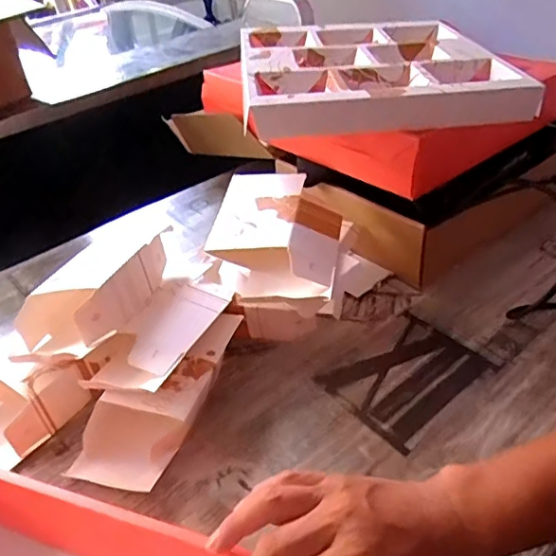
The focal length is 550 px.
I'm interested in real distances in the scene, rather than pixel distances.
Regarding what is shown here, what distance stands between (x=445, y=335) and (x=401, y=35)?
46.6 centimetres

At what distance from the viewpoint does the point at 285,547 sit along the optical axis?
1.069 feet

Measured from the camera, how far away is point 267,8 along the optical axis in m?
1.322

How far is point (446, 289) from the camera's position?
24.48 inches

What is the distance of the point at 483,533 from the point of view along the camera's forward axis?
0.344 metres

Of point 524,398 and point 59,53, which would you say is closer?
point 524,398

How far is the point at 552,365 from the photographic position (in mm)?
540

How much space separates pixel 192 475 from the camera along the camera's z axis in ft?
1.565

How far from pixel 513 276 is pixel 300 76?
34.5 cm

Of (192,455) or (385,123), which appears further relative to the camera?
(385,123)

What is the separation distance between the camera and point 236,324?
561 mm

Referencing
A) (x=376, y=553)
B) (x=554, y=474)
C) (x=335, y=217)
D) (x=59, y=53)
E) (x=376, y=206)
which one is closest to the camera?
(x=376, y=553)

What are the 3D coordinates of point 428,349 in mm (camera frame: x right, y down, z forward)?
(155, 74, 567)

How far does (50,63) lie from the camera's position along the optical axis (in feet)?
7.916

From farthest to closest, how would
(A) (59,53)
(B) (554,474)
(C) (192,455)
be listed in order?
(A) (59,53)
(C) (192,455)
(B) (554,474)

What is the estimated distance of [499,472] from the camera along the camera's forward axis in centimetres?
36.2

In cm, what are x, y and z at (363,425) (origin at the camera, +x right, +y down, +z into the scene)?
(7.7, 13.4, 50.0)

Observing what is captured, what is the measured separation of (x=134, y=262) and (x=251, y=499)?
28.2cm

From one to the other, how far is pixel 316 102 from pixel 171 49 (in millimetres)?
800

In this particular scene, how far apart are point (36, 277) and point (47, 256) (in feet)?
0.119

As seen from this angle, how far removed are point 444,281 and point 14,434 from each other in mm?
462

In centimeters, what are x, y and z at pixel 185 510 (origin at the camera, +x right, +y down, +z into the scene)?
(-7.5, 18.9, 45.3)

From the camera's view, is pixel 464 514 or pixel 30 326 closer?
pixel 464 514
